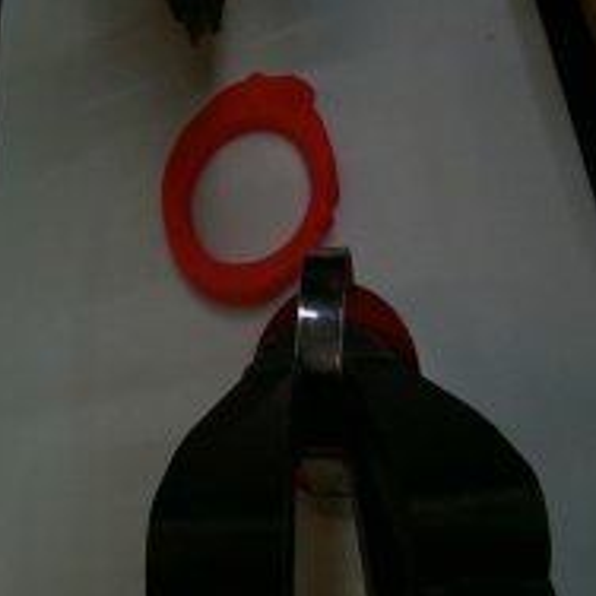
Along the camera's viewing axis, point 496,318 is 19 cm out.
The photo places point 524,153 at a depth of 20 cm.
Point 20,30 sits 27 cm from the camera.
Measured point to point, point 302,52 and point 524,153 are 10 cm apart.
The z-distance from the camera to point 483,350 is 19 cm.
